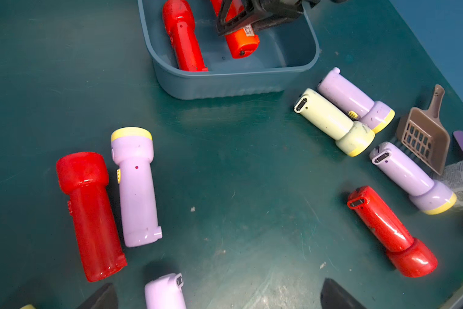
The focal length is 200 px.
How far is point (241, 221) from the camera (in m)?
0.261
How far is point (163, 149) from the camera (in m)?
0.266
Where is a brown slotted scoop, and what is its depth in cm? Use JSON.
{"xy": [425, 132], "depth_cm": 36.7}
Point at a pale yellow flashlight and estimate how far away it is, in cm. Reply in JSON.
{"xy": [331, 122], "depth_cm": 30.7}
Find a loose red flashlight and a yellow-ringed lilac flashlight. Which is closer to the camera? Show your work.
Loose red flashlight: pixel (181, 34), depth ≈ 27.4 cm
Yellow-ringed lilac flashlight: pixel (136, 189), depth ≈ 21.0 cm
Compare the depths: 21.0 < 27.4
Answer: yellow-ringed lilac flashlight
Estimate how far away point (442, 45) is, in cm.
43.6
